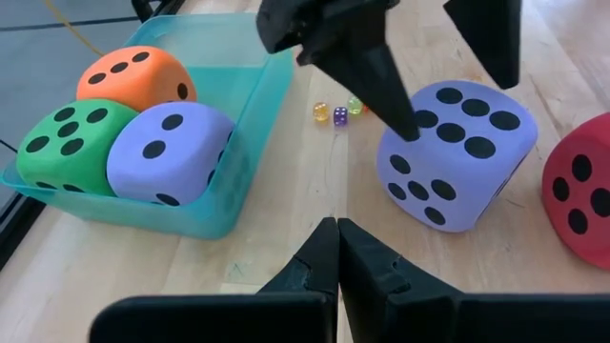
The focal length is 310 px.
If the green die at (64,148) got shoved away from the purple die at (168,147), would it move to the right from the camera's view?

no

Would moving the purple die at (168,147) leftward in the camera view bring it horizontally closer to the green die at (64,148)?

yes

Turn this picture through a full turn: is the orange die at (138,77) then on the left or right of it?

left

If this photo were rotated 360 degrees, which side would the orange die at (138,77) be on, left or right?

left

